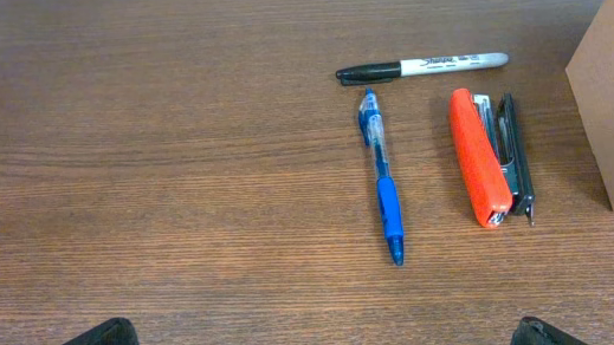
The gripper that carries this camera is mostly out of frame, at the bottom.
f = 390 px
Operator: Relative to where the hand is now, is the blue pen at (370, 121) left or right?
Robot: right
